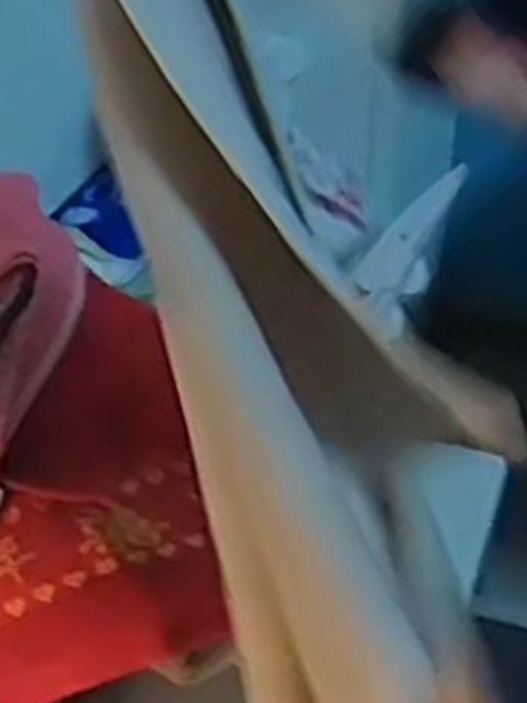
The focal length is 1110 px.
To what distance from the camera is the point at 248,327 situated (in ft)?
1.242

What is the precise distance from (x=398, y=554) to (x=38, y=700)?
0.993ft

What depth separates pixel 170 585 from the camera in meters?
0.637

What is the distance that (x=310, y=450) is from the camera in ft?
1.291

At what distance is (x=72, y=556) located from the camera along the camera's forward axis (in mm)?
626

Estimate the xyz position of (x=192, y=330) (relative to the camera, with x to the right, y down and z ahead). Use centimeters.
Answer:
(-2.5, -0.7, 39.3)

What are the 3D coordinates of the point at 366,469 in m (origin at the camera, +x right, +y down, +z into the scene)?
(0.039, 0.046, 0.429)

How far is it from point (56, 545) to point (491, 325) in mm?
1004

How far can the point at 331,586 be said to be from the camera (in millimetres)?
416

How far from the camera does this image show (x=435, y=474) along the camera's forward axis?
792 mm

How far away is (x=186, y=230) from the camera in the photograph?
1.215ft

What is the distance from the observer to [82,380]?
0.713 m

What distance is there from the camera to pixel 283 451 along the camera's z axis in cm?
39.8

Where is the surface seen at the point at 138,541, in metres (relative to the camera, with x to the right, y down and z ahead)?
(-0.072, 0.109, 0.635)
